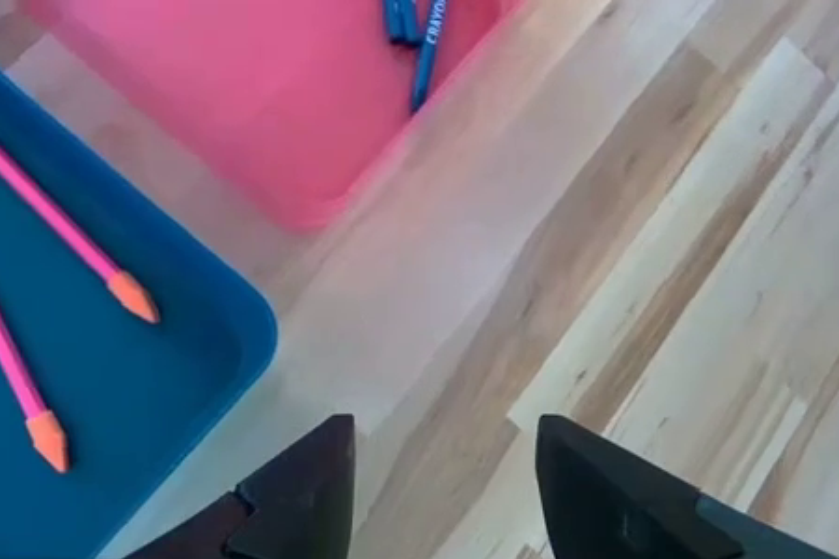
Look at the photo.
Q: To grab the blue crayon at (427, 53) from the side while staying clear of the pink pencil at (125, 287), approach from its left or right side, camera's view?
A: Right
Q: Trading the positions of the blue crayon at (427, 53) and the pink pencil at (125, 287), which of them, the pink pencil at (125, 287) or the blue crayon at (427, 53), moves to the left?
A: The blue crayon
